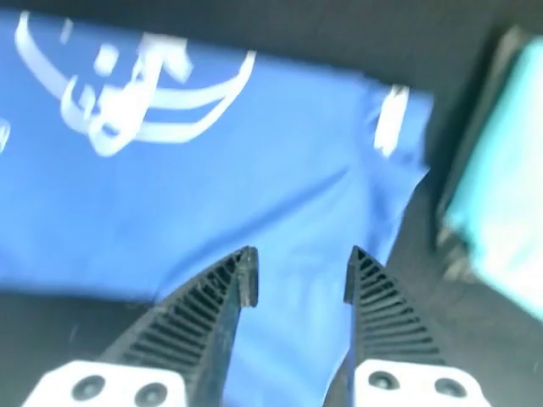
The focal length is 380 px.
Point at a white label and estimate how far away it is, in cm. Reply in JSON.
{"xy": [394, 103], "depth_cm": 24.9}
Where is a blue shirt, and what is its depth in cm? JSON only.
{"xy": [159, 154], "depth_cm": 24.6}
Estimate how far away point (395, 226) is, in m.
0.258
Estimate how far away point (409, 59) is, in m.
0.248
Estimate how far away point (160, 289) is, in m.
0.255
